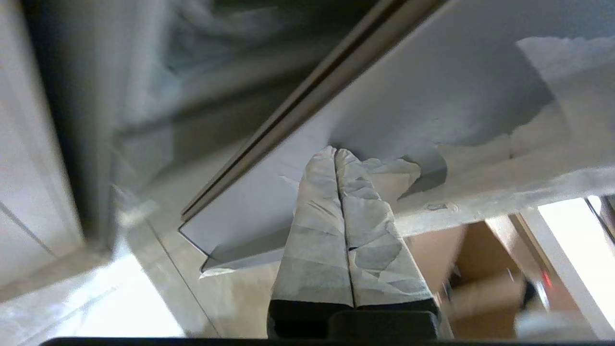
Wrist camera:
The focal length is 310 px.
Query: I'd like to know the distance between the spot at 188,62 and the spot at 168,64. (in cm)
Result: 2 centimetres
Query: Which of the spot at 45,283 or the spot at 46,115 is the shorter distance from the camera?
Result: The spot at 46,115
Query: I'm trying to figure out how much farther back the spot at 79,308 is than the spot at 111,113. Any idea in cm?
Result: 56 centimetres
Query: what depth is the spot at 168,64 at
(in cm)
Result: 31 centimetres
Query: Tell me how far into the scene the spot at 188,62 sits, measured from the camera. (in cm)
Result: 32 centimetres
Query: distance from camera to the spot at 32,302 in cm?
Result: 86 centimetres
